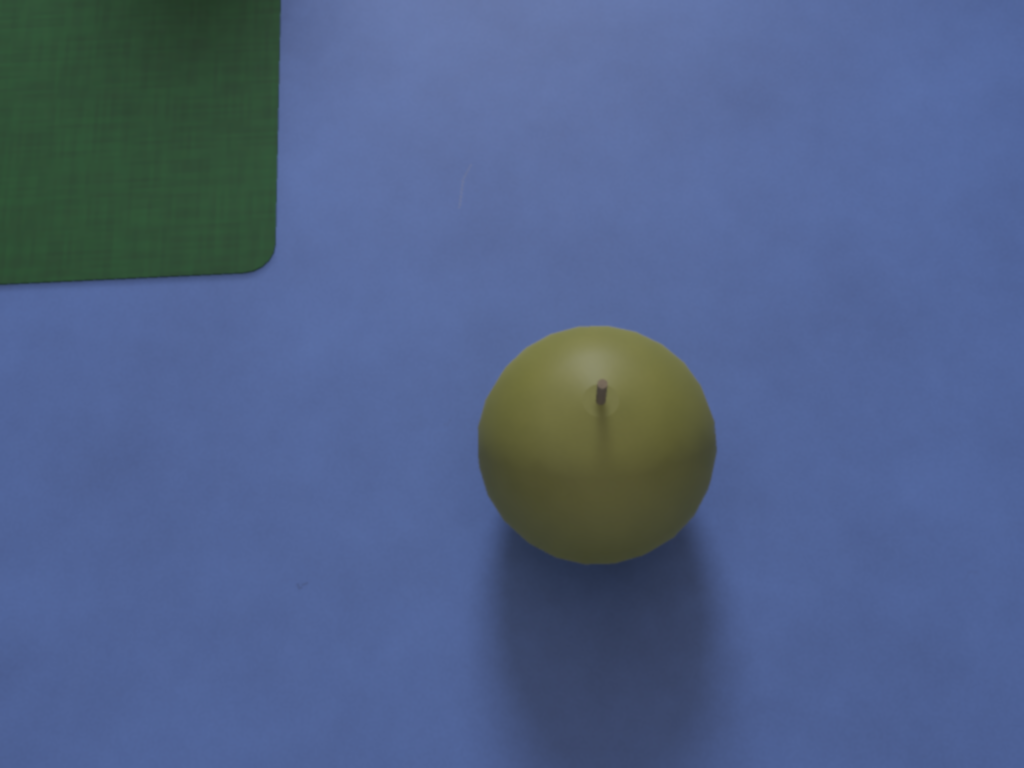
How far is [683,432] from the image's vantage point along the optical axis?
0.38 metres

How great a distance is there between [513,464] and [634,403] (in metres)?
0.03

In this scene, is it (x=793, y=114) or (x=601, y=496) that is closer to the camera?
(x=601, y=496)

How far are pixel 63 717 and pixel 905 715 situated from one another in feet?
0.73

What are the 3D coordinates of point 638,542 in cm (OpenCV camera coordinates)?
(3.2, 4.0, 38.3)

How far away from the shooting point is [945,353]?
1.450ft

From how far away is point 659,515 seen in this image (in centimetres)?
37.8

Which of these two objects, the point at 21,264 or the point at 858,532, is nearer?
the point at 858,532

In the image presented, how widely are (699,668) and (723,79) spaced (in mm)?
191

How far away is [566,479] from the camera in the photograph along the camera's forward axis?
0.37m

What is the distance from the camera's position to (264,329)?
44.8 centimetres

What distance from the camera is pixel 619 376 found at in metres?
0.38

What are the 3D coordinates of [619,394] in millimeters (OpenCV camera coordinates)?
(27, 3, 374)

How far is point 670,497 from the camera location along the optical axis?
37.7 centimetres

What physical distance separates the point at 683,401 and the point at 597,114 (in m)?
0.13

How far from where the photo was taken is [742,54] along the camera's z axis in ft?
1.60

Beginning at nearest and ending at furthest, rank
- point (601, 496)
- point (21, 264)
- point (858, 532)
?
point (601, 496), point (858, 532), point (21, 264)

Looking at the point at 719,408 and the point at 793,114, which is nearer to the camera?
the point at 719,408

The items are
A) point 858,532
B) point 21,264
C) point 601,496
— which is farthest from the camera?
point 21,264

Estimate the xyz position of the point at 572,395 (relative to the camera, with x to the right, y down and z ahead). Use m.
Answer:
(0.015, 0.003, 0.375)

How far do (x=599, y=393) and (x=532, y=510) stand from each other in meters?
0.04

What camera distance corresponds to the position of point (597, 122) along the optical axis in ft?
1.56
